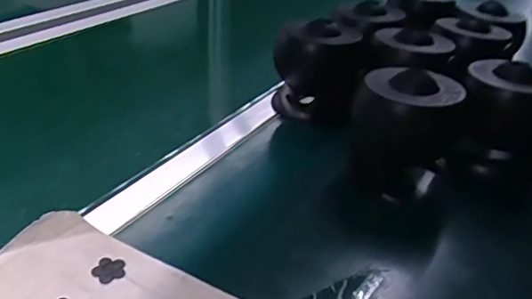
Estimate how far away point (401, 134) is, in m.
0.502
